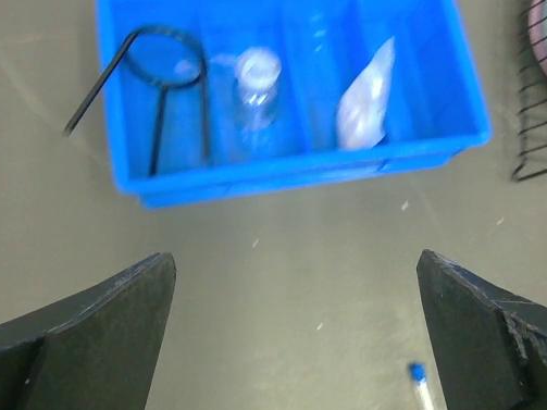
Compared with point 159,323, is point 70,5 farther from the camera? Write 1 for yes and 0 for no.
1
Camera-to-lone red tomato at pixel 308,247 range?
no lone red tomato in view
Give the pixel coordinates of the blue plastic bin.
462,75
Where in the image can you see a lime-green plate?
no lime-green plate in this image
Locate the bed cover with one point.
no bed cover visible
